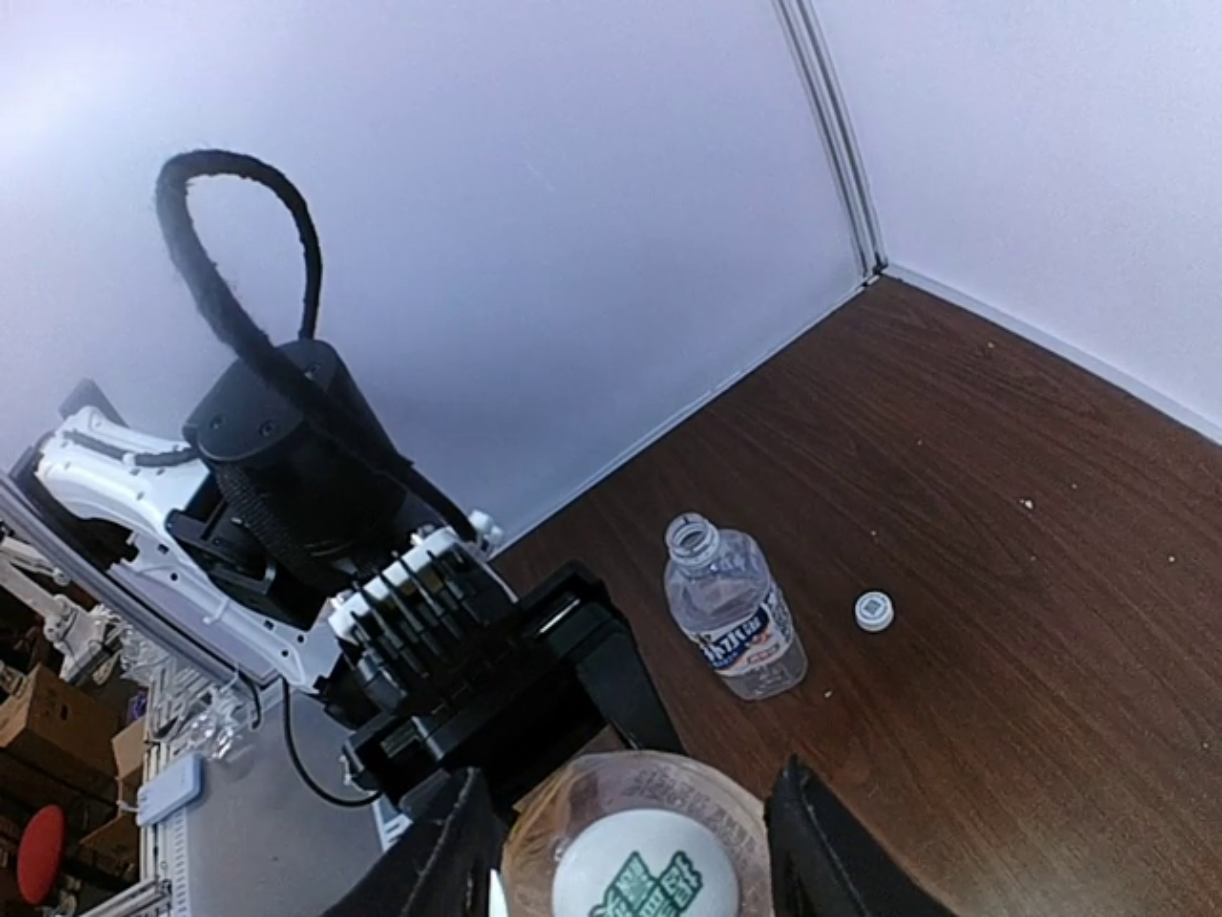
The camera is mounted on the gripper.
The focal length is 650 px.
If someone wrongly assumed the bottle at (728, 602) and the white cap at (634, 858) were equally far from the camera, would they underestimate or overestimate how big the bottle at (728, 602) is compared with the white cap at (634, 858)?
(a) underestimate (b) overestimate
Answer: a
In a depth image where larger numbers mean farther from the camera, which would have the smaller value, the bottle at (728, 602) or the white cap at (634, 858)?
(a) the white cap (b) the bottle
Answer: a
